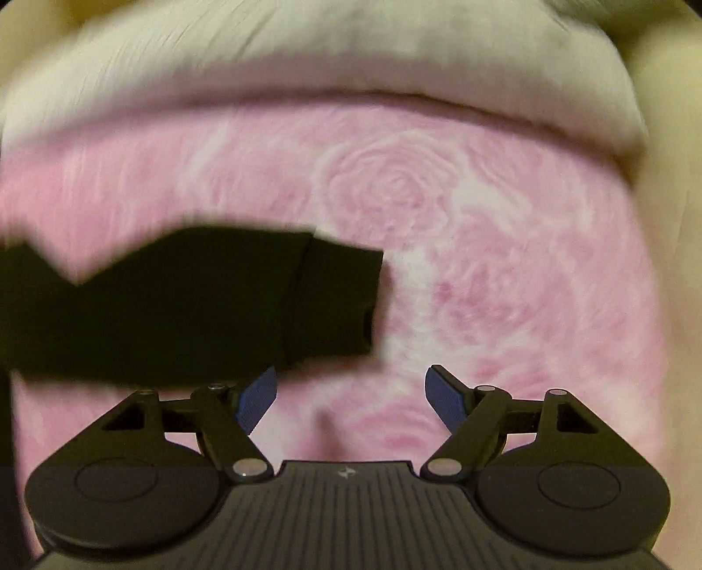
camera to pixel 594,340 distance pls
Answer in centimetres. 18.3cm
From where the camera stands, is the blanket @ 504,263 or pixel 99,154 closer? the blanket @ 504,263
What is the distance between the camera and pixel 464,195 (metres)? 0.249m
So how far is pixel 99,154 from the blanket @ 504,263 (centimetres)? 57.5cm
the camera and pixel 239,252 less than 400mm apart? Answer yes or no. yes
